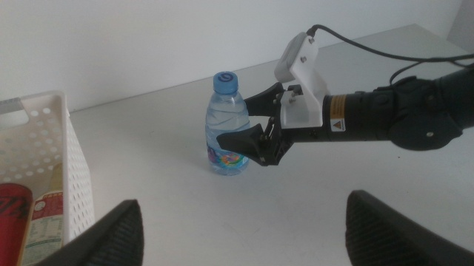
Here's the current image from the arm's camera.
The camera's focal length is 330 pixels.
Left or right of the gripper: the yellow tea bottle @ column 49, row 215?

Left

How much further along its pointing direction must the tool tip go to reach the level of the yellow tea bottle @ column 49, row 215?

About 0.213 m

